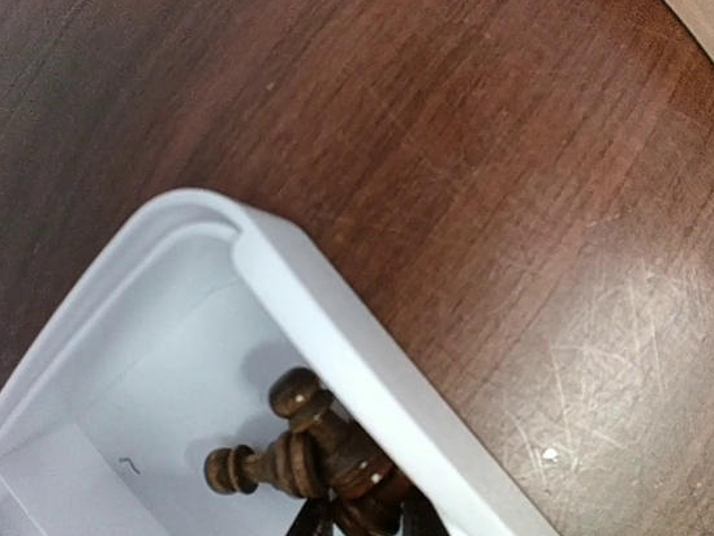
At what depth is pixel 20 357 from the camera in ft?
0.336

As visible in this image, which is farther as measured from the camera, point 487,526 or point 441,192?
point 441,192

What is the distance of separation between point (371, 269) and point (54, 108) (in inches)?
3.91

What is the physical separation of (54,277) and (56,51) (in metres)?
0.066

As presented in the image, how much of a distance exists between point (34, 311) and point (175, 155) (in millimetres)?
62

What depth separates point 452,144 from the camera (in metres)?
0.092

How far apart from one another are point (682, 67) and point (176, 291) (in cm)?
13.5

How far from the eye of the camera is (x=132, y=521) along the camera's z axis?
0.300 feet

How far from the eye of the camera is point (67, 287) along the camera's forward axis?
100mm

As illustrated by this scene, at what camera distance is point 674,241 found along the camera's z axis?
8.9 centimetres

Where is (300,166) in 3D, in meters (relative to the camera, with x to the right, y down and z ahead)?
(-0.012, -0.022, 0.094)

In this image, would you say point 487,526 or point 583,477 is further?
point 583,477

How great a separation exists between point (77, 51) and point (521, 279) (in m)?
0.132

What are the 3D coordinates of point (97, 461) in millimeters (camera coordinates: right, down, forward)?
(-70, 51, 95)

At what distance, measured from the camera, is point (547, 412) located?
0.305 ft

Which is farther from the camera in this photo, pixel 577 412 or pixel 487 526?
pixel 577 412

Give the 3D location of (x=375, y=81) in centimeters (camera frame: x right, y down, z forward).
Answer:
(0.4, -4.2, 9.2)

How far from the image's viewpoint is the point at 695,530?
0.091 meters

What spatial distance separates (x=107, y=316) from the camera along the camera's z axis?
0.203ft

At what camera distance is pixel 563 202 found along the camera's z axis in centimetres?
9.1
